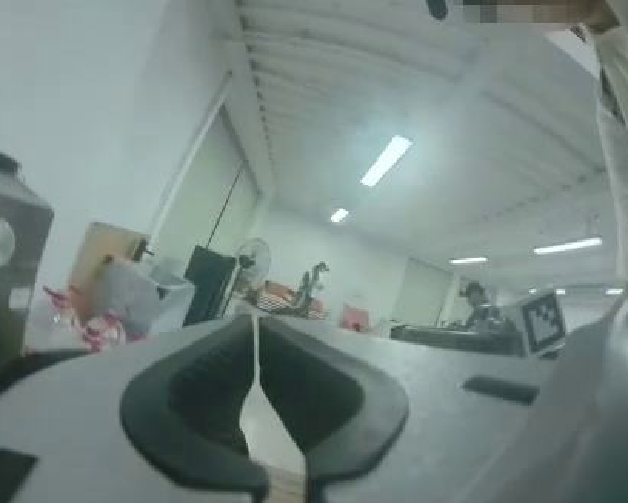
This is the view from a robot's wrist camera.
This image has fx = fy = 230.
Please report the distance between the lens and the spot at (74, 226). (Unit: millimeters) 850mm
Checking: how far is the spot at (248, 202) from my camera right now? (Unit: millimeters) 4731mm
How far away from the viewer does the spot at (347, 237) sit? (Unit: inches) 244.7in
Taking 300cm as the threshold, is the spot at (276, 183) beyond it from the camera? Yes
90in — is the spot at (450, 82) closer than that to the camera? Yes
